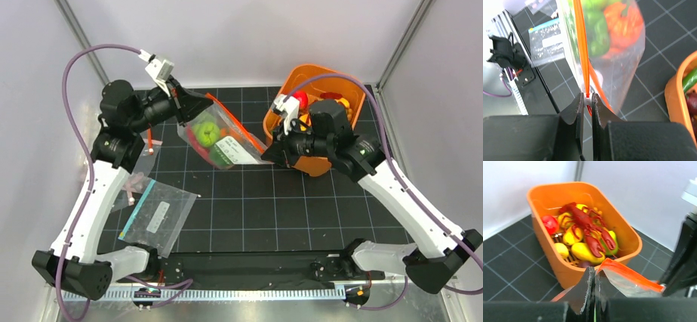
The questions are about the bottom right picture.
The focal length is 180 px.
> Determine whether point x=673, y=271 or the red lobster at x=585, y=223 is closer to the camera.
Point x=673, y=271
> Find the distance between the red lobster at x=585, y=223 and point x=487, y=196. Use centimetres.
Approximately 32.2 cm
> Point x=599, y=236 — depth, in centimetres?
Approximately 62.1 cm
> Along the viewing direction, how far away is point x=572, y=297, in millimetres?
Approximately 88 mm
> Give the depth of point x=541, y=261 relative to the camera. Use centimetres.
Approximately 63.3 cm
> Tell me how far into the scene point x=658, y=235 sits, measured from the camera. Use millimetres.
Approximately 864 mm
